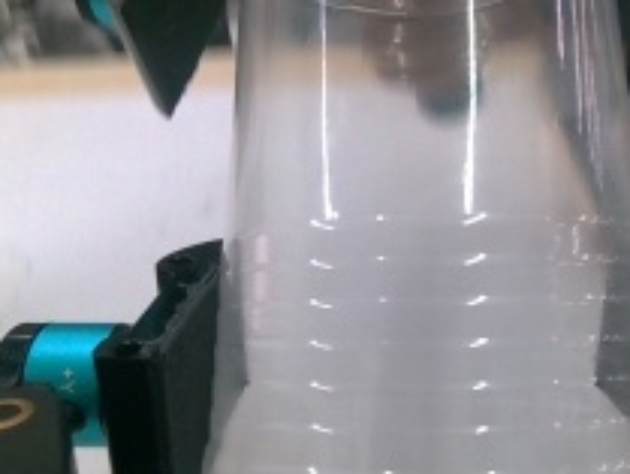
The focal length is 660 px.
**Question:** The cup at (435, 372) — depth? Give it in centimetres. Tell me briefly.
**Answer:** That's 8.0 cm.

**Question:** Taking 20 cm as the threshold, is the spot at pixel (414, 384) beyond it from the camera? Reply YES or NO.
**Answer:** NO.

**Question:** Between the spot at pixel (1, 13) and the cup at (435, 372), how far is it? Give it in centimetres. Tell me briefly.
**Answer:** Looks like 295.6 cm.

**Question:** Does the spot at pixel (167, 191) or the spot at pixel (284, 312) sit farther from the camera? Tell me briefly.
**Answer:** The spot at pixel (167, 191), I'd say.

